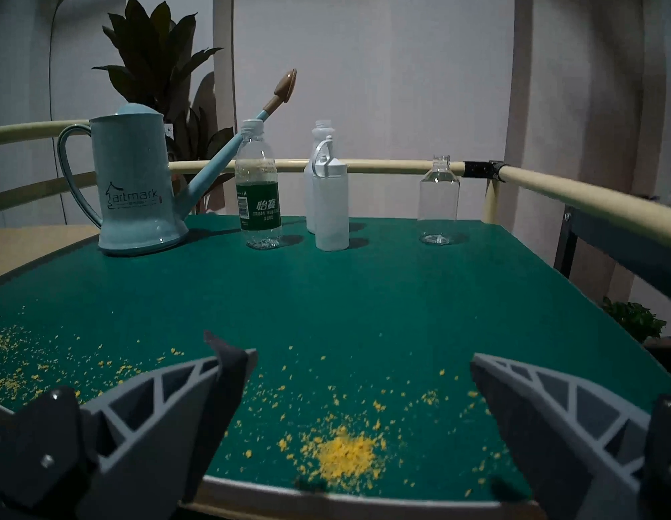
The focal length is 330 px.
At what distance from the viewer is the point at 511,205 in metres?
1.577

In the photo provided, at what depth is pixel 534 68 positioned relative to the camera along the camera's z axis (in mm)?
1358

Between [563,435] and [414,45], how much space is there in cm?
153.3

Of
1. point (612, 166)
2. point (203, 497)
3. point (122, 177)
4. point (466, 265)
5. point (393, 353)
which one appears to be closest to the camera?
point (203, 497)

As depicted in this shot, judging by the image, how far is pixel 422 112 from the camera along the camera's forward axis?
133.4 cm

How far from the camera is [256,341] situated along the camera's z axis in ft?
0.865

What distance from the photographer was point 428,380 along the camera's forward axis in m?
0.210

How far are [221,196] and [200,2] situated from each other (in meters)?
0.899

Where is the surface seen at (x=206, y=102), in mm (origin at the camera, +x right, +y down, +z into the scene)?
(-592, -714, 1443)

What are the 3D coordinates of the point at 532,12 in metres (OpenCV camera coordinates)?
(0.913, -1.183, 1.274)

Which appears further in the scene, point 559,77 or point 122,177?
point 559,77

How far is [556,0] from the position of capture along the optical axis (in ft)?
4.035

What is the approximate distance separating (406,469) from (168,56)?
1.594 m

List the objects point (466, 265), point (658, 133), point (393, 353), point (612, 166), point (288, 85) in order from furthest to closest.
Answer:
point (612, 166)
point (658, 133)
point (288, 85)
point (466, 265)
point (393, 353)

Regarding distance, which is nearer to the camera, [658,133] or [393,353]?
[393,353]

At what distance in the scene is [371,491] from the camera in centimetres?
14.0

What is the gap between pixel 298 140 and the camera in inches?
64.12

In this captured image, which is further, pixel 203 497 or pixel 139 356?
pixel 139 356

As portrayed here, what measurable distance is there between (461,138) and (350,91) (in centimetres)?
57.3

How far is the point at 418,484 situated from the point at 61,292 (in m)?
0.433

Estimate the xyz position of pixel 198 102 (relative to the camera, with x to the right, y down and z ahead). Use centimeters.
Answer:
(-63.2, -71.7, 144.7)

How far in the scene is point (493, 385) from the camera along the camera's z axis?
9.3cm

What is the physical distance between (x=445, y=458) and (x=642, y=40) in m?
2.185
